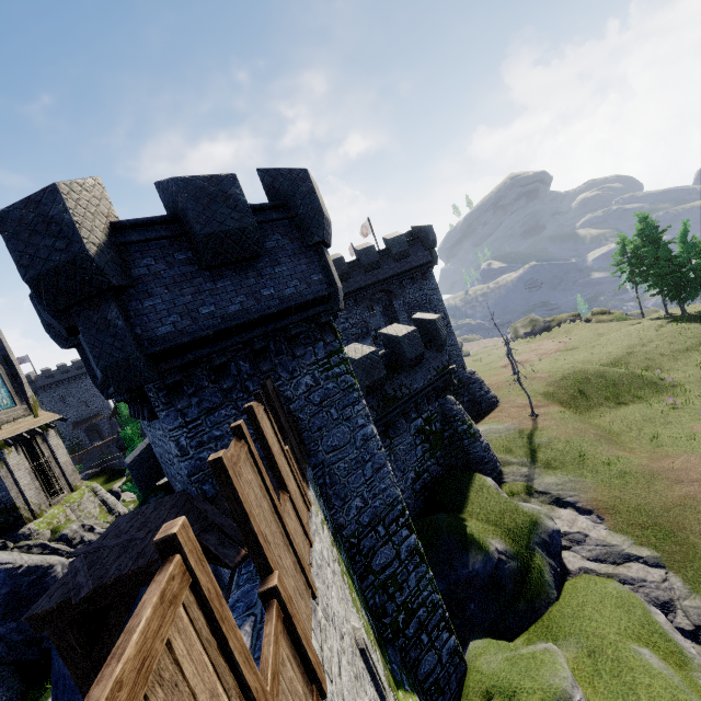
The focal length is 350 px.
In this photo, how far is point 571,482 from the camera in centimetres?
1766

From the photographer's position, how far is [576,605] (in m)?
12.1

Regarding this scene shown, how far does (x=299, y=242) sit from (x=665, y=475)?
19.3m

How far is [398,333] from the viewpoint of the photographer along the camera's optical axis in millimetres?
17406

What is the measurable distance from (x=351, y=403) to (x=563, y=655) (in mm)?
9937

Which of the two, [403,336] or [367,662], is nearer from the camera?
[367,662]

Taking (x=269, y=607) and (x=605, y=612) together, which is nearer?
(x=269, y=607)

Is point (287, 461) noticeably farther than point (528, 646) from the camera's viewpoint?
No

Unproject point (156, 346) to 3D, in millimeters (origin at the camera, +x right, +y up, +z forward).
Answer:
(-3759, 74, 6777)

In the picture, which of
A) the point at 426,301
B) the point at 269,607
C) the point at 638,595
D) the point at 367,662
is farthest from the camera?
the point at 426,301

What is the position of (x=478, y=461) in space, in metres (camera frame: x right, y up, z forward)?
(7.15, -6.23, 19.64)

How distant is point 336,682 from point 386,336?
14859 millimetres

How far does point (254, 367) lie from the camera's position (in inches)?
331

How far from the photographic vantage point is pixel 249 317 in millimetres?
7930

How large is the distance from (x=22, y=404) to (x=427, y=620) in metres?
30.5

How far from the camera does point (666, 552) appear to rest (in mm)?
13219

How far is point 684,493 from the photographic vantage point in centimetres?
1496

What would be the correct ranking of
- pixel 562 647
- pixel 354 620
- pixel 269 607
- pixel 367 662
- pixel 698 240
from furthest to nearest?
pixel 698 240, pixel 562 647, pixel 354 620, pixel 367 662, pixel 269 607

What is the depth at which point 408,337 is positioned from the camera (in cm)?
1733

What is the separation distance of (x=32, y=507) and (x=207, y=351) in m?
25.7

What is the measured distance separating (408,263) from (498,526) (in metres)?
19.3

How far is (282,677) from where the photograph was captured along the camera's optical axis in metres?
2.39

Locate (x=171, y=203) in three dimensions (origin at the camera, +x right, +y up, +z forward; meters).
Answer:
(-3.80, 3.13, 7.44)
